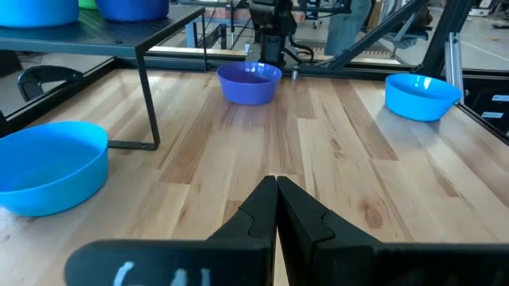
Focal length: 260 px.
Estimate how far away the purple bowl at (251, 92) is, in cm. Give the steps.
Real span ≈ 10.2 cm
Opposite edges: (220, 83), (278, 83)
Span in the image = 278 - 220 = 58 px
Depth = focal length · real span / span in the image = 260 · 10.2 / 58 = 45.7 cm
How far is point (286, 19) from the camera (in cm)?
52.8
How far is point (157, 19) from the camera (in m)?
0.39
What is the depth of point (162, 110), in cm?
43.6
